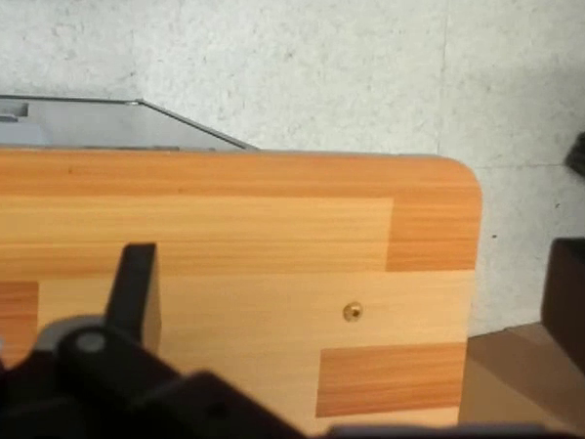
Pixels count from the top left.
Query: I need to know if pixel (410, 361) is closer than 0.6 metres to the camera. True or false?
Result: True.
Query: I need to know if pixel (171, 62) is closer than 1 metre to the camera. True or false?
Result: True.
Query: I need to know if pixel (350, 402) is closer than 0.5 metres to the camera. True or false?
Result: True.
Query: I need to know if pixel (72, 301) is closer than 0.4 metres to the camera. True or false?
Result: True.
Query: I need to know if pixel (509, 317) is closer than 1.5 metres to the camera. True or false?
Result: True.
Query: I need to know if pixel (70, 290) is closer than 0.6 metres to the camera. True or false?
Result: True.
